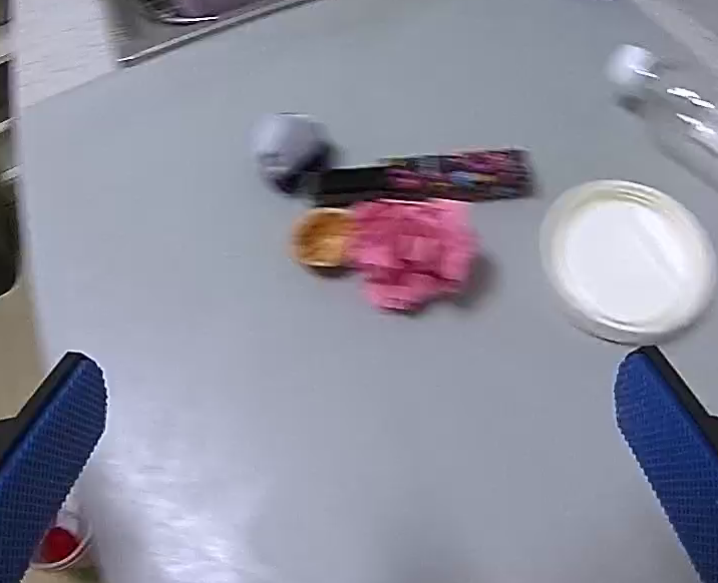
Is pixel (277, 426) in front of pixel (544, 579), as seen from the camera? Yes or no?
no
Give me the range from the camera to pixel (176, 488). Tell me briefly.
Roughly 0.277 metres from the viewpoint.
Between pixel (94, 473) and pixel (72, 285), which is at greater depth? Tell me briefly.
Pixel (72, 285) sits farther back.
Tell me how far into the scene pixel (712, 231) sits, measured from the camera. Tell me briefly.
Roughly 0.330 metres.
Could you check if pixel (617, 273) is closer to the camera than 0.7 metres? Yes or no?
yes
